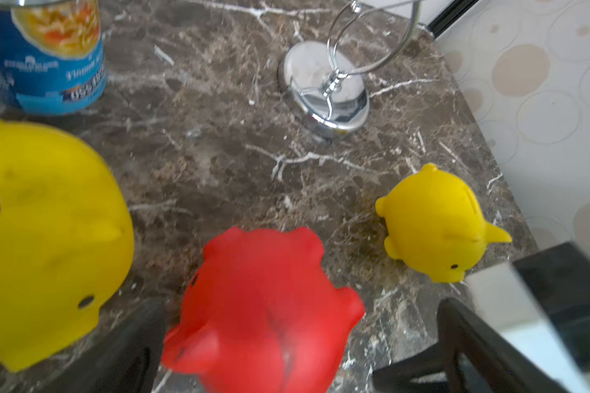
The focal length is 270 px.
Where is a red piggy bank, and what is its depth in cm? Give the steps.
Pixel: (260, 334)
Edges: (190, 284), (344, 350)
Apparent size = √((344 − 190)² + (350 − 284)²) = 168 px
Real size ≈ 10.2 cm
Distance from the camera = focal length × real size ÷ apparent size = 270 × 10.2 ÷ 168 = 16.4 cm
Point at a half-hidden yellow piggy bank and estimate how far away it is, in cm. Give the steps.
Pixel: (442, 233)
Edges: (396, 259), (474, 196)
Apparent size = √((474 − 396)² + (259 − 196)²) = 100 px
Real size ≈ 10.8 cm
Distance from the camera = focal length × real size ÷ apparent size = 270 × 10.8 ÷ 100 = 29.2 cm
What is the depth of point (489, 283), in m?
0.118
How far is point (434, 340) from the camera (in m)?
0.327
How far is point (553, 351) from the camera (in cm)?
9.5
